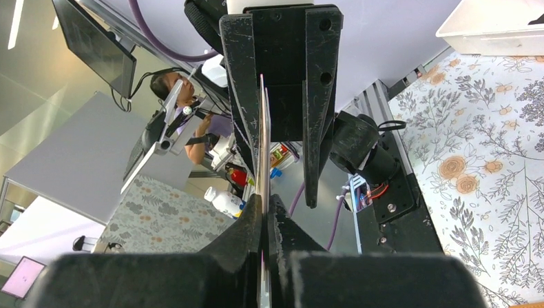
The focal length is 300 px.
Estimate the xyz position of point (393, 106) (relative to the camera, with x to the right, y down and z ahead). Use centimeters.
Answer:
(26.2, -10.2, 64.8)

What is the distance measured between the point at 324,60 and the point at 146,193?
7.383ft

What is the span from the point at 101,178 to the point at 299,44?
2183 mm

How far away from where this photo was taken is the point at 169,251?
2020mm

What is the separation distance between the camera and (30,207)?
2511 mm

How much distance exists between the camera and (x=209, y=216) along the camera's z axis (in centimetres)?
234.6

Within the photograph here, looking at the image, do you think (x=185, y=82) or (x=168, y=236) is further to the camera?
(x=168, y=236)

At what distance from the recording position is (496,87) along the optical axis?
463mm

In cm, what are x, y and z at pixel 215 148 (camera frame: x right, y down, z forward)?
(-28.8, -2.7, 150.8)

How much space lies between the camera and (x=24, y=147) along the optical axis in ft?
10.223

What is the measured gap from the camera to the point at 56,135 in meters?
2.045

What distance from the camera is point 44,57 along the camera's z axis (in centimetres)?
258.5

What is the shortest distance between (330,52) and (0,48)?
3.390 meters

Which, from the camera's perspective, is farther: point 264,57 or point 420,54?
point 420,54

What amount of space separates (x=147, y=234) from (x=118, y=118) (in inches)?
38.74

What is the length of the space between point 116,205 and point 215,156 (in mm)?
940

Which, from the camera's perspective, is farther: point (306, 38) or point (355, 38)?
point (355, 38)

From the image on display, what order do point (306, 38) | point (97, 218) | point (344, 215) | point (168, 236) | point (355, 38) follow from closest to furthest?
1. point (306, 38)
2. point (344, 215)
3. point (355, 38)
4. point (97, 218)
5. point (168, 236)

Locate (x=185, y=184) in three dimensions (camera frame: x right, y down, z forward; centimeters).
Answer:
(-74.1, 26.0, 253.5)

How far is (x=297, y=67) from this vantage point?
0.690 feet

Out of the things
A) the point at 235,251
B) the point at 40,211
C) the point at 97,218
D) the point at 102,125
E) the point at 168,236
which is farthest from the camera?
the point at 40,211

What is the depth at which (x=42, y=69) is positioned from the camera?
2653 mm

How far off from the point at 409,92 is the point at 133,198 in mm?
2010
